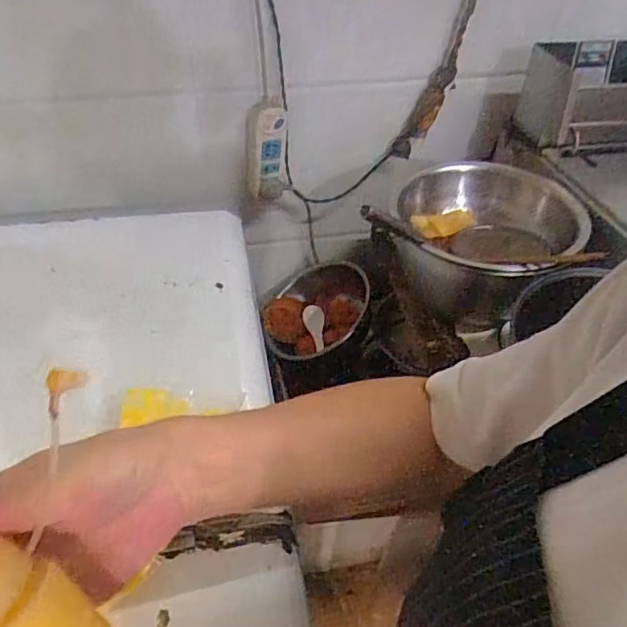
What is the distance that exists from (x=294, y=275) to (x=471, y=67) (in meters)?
0.482

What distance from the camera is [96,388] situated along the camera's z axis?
633 mm

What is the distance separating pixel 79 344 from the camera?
0.662 m

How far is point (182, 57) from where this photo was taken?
0.970m

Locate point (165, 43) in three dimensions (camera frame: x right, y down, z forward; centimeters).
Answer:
(-24.6, -45.0, 93.2)

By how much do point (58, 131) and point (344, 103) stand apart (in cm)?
47.1

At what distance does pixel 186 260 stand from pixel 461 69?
52.3 centimetres

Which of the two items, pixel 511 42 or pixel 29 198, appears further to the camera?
pixel 29 198

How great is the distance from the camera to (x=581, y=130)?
0.851m

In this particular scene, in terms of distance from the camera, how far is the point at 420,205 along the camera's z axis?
840 millimetres

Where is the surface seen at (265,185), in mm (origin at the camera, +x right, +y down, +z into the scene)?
(-82, -221, 962)

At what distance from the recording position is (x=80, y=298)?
73.1cm

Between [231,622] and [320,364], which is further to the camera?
[320,364]

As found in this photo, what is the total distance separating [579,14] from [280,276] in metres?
0.671

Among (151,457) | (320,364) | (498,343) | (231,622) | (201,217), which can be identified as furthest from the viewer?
(320,364)

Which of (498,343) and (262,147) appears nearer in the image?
(498,343)

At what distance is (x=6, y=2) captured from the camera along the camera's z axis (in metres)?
0.859

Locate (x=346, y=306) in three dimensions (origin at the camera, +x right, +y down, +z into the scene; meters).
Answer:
(0.066, -0.014, 1.111)

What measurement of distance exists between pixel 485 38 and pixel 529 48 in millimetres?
91

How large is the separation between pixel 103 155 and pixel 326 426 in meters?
0.794

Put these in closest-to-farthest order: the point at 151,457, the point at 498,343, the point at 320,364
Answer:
the point at 151,457, the point at 498,343, the point at 320,364

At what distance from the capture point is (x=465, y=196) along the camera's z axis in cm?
84.4

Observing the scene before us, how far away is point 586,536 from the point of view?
0.657 ft
